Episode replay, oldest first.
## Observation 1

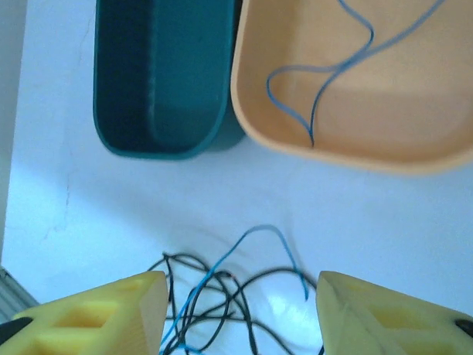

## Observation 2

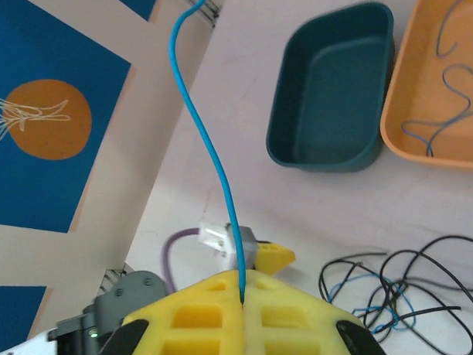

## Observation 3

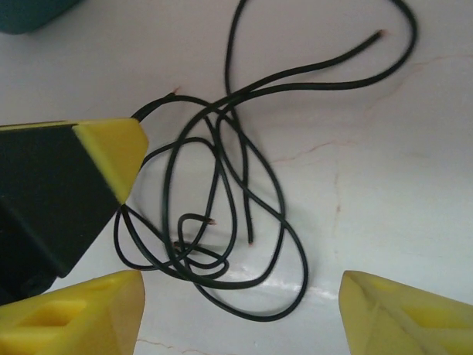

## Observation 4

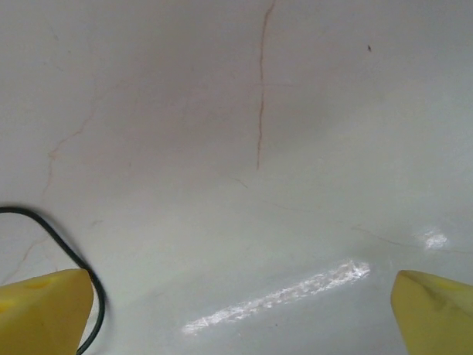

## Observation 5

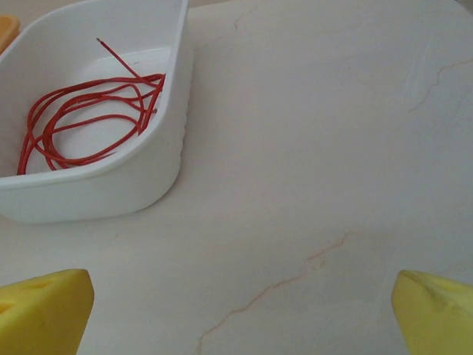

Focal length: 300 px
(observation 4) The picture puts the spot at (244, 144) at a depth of 132 mm.
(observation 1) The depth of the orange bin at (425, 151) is 200 mm.
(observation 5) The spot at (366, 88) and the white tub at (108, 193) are 223 mm apart.
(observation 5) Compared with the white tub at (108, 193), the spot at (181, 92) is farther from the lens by 55 mm.
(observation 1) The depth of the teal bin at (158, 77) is 340 mm.
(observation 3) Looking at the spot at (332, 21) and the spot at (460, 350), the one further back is the spot at (332, 21).
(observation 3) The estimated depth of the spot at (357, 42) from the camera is 146 mm.
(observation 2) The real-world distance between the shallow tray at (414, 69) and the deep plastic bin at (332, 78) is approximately 131 mm.
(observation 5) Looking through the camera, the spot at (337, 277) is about 168 mm away.
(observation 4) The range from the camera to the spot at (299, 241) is 135 mm.
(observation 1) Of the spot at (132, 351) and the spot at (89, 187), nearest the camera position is the spot at (132, 351).
